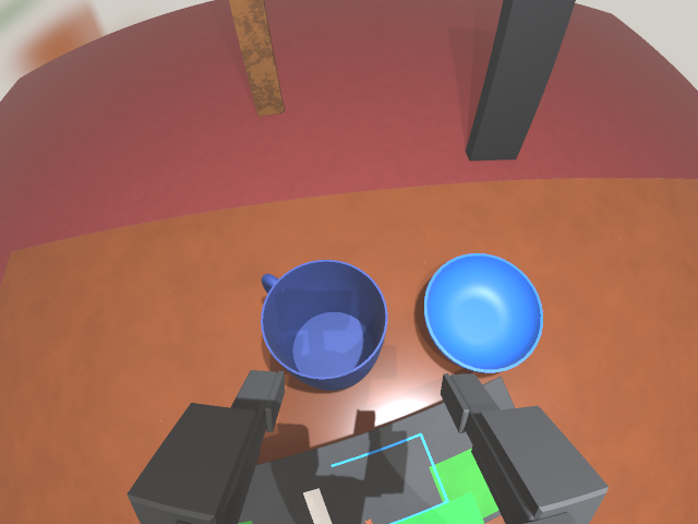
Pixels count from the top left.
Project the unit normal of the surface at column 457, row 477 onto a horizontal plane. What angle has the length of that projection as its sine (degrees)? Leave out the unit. 0
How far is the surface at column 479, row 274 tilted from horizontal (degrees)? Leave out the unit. 47
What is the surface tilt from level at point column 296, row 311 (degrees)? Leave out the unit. 85
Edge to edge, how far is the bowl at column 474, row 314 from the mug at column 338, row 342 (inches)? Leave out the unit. 1.8
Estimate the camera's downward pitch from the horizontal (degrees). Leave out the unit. 61
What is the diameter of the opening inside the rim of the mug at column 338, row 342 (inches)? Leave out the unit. 3.8
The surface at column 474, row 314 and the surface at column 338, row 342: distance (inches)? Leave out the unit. 6.0
